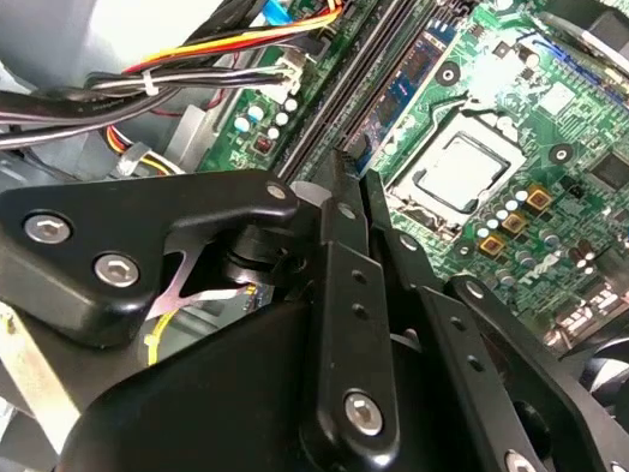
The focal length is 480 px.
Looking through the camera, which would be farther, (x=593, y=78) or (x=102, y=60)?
(x=102, y=60)

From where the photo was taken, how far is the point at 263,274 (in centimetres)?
11.7

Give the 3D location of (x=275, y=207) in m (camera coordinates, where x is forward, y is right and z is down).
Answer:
(0.114, -0.009, -0.007)

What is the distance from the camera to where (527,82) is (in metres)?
0.225

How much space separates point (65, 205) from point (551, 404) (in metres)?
0.101

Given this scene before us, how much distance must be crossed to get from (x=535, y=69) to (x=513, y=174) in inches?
2.24

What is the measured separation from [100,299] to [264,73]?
150 millimetres

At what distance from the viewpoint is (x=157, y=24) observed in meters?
0.240

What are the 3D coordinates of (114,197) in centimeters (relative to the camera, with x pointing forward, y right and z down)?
(9.0, -3.8, -0.7)

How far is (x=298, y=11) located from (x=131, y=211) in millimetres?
163

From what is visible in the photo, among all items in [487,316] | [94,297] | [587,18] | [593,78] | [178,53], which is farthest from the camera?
[593,78]

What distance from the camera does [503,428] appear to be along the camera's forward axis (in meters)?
0.074

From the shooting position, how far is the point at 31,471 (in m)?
0.217

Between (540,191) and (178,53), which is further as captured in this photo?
(540,191)

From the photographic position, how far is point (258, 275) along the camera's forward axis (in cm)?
11.7

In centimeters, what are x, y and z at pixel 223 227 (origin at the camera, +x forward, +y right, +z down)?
(10.6, -2.0, -0.2)

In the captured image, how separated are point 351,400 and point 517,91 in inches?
8.17

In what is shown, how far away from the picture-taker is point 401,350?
0.092 metres

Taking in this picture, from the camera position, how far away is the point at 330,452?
0.207 ft

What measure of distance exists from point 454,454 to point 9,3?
28.9cm

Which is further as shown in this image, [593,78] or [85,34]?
[85,34]

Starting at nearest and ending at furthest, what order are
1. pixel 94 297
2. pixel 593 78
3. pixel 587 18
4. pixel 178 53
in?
pixel 94 297 → pixel 587 18 → pixel 178 53 → pixel 593 78

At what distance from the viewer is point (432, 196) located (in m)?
0.259
